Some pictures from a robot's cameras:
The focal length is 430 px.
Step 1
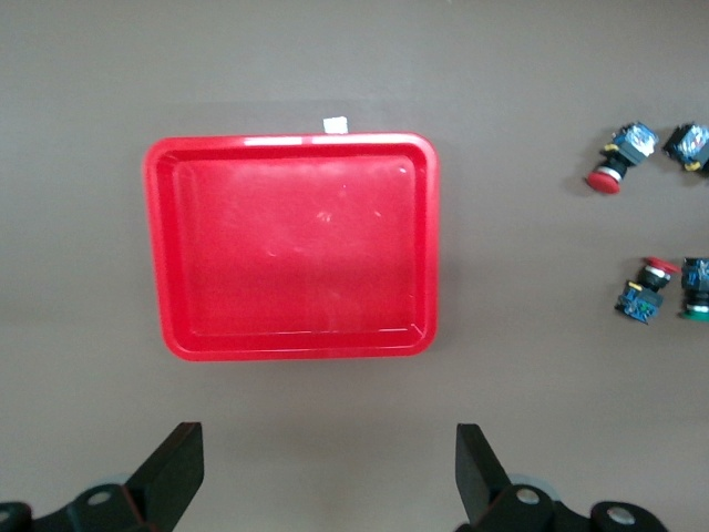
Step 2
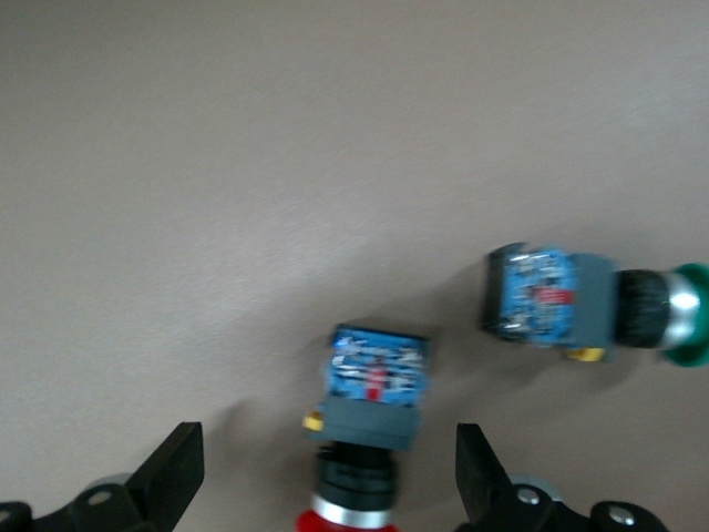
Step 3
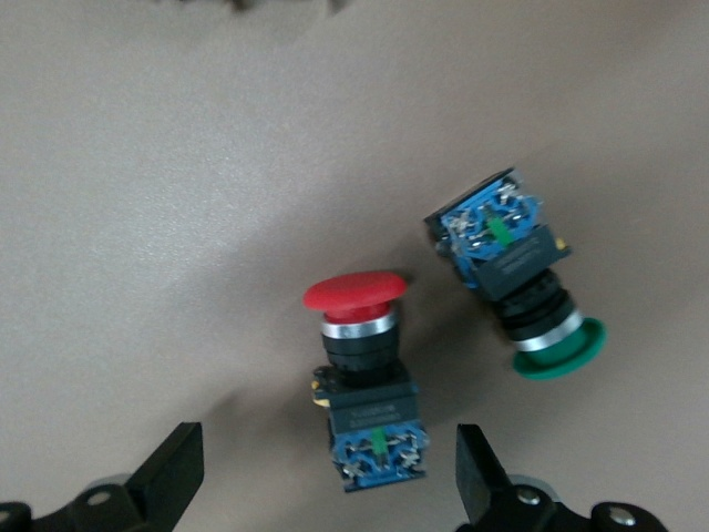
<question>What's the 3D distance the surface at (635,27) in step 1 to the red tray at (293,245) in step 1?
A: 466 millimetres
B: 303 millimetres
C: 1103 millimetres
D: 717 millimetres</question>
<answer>A</answer>
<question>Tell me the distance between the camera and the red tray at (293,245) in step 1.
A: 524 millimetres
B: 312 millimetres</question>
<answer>A</answer>
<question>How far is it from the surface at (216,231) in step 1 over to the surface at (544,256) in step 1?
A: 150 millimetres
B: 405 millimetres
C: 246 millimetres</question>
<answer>B</answer>
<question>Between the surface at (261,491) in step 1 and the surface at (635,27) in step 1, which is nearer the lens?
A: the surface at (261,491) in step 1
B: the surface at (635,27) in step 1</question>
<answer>B</answer>
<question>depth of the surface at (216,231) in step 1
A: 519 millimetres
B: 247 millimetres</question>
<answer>A</answer>
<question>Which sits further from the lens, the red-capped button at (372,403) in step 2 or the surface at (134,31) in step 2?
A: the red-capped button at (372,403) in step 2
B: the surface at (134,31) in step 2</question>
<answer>B</answer>
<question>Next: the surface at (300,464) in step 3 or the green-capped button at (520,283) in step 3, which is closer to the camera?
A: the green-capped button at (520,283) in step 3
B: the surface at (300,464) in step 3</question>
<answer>A</answer>
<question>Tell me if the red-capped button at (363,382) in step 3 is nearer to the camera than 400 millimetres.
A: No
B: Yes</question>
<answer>B</answer>
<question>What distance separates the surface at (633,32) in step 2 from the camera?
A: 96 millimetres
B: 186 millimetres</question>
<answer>B</answer>
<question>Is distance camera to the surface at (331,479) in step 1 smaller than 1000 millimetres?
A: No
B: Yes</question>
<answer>B</answer>
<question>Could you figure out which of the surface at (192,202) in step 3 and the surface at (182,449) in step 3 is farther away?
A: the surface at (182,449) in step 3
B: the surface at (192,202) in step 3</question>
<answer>B</answer>
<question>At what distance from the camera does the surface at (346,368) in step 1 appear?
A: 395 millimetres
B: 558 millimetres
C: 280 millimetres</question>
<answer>B</answer>
